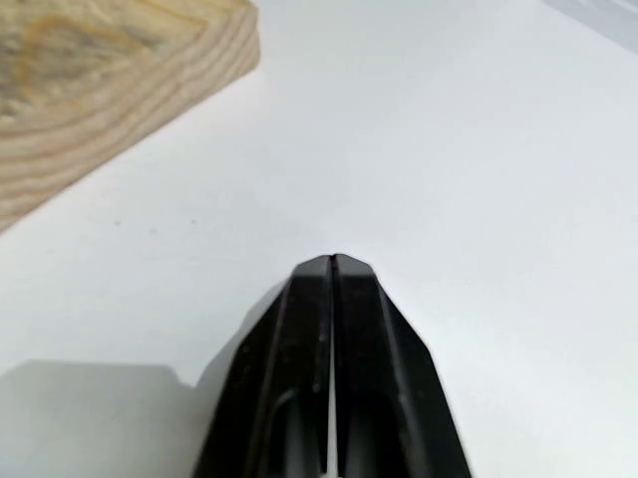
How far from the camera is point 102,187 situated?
0.097 m

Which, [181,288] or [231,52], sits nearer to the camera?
[181,288]

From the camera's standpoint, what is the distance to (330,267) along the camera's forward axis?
3.73 inches

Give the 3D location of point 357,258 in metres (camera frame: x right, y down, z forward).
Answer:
(0.011, 0.002, 0.100)

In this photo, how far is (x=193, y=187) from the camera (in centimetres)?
10.5

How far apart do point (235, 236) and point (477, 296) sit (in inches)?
3.31

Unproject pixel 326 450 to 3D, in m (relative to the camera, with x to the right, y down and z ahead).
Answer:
(0.000, 0.043, 0.067)

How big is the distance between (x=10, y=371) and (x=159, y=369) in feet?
0.117

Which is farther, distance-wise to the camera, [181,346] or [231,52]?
[231,52]

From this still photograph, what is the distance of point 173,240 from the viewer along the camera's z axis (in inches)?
3.79

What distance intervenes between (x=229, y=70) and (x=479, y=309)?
0.432ft

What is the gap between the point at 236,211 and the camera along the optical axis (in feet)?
0.342

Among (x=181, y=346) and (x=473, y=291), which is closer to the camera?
(x=181, y=346)

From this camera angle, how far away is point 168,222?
9.9cm

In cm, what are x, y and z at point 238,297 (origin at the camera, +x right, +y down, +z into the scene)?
(-2.6, 1.3, 9.1)

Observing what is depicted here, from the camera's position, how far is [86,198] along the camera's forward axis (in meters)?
0.094

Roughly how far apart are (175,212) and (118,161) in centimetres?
2.5

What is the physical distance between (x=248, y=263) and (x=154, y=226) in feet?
0.106

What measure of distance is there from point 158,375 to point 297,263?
0.160 ft

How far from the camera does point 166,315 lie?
0.286 ft

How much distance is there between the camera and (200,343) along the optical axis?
3.34 inches
